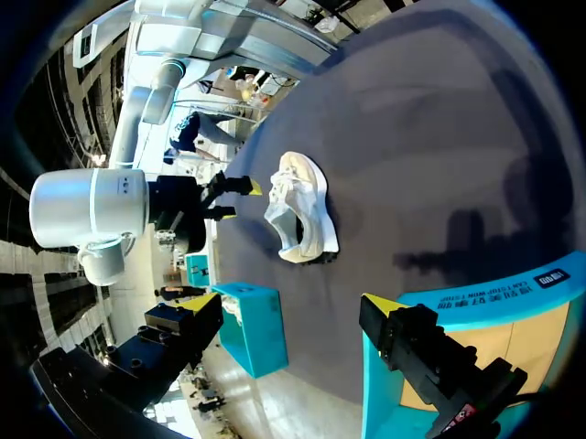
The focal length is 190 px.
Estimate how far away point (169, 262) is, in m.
6.397
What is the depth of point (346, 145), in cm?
39.2
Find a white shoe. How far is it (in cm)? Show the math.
Position in the image: (299, 185)
Edges: (265, 212), (324, 201)
Span in pixels = sqrt((324 - 265)^2 + (212 - 201)^2) = 60 px
True span ≈ 13.3 cm
Distance = focal length * true span / span in pixels = 190 * 13.3 / 60 = 42.1 cm
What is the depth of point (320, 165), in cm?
45.8
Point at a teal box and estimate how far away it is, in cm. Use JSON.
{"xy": [255, 343], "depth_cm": 50.8}
